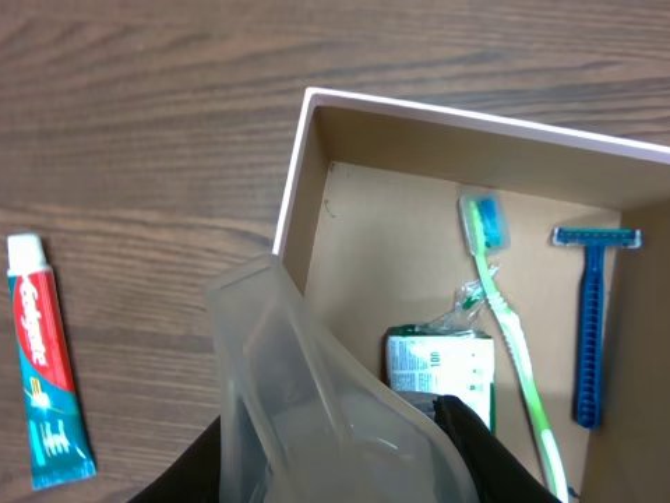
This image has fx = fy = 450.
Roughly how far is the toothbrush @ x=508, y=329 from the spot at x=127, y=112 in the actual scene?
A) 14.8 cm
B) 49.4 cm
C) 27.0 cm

C

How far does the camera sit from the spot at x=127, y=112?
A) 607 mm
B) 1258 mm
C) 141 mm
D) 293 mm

D

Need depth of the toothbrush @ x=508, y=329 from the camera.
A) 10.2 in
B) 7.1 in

A

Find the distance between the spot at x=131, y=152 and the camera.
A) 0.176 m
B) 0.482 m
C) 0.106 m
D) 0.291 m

D

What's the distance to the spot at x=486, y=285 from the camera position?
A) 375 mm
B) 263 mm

B

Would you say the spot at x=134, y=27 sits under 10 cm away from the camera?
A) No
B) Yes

A

